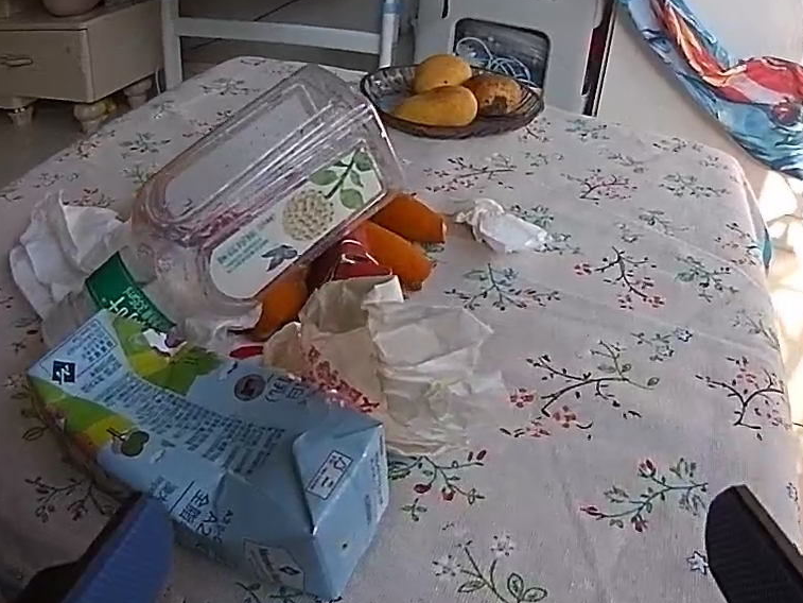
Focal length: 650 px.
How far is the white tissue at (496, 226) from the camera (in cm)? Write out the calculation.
True span ~ 4.8 cm
Edge pixels: (462, 207), (538, 250)
Apparent span = sqrt((538 - 462)**2 + (250 - 207)**2) = 87 px
Distance from the camera = focal length * true span / apparent span = 650 * 4.8 / 87 = 35.9 cm
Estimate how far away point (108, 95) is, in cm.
144.8
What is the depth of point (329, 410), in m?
0.189
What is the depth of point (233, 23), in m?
1.380
